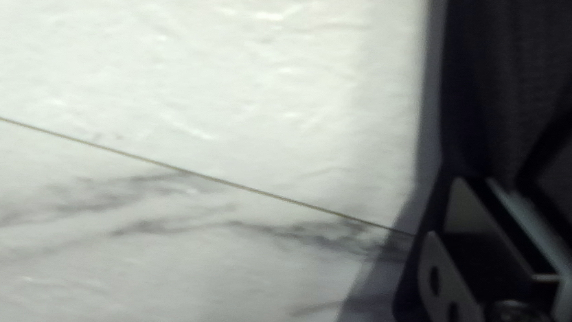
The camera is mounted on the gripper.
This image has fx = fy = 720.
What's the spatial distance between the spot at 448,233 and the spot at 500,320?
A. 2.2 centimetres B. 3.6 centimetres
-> B
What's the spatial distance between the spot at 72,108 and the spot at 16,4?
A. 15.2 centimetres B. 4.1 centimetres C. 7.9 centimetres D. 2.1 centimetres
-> D
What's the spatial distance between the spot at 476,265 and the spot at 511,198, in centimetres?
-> 1.7 centimetres.
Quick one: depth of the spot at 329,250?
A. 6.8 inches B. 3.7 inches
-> A
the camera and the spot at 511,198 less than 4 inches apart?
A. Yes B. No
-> B
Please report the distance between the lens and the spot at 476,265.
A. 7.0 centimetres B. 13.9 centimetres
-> B
